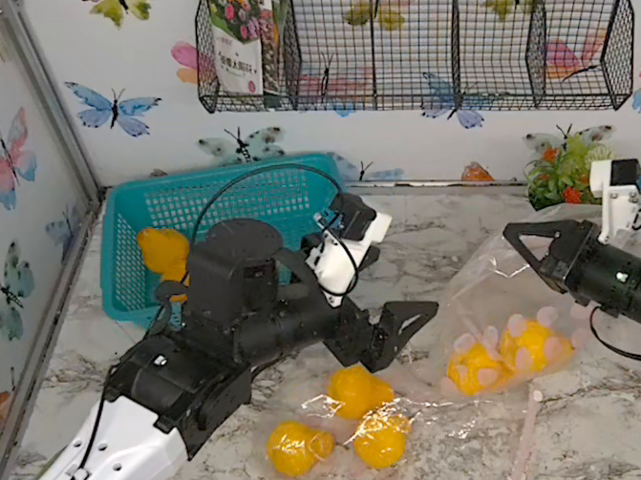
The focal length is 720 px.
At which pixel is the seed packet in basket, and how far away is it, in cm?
(239, 15), 90.8 cm
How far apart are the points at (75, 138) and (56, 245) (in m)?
0.18
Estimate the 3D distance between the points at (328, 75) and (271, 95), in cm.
20.7
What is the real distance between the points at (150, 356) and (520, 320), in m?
0.43
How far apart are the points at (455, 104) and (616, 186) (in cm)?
50.2
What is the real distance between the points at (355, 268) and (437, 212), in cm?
50.7
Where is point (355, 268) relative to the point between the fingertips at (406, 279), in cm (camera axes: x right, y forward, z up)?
-5.0, 1.5, 1.0
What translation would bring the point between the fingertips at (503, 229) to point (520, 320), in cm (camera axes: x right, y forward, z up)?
2.7, 5.8, -10.0
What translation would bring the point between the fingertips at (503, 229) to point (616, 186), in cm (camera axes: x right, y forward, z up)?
10.3, -5.3, 4.0
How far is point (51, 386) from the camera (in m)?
1.00
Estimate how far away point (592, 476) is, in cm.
91.5
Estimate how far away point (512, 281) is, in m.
0.78
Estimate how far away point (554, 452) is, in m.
0.94
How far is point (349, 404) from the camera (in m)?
0.90
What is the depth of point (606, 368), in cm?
101.3
